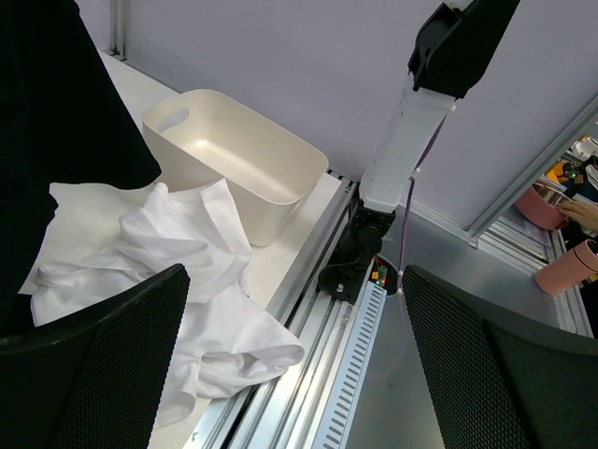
Question: checking depth order, pixel 257,375 or pixel 216,110 nearer the camera?
Answer: pixel 257,375

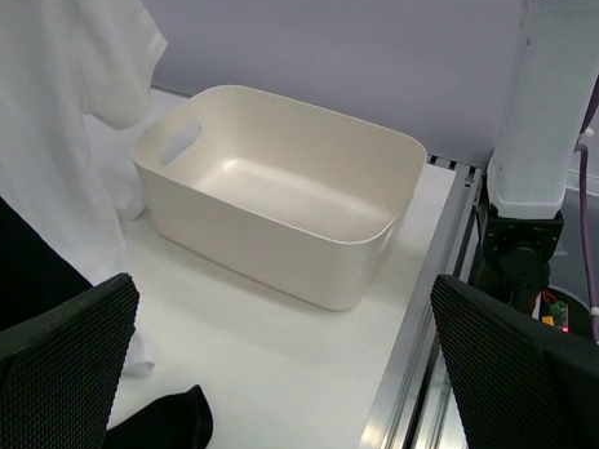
Question: checking depth order, pixel 84,321 or pixel 212,160 nearer the camera?
Answer: pixel 84,321

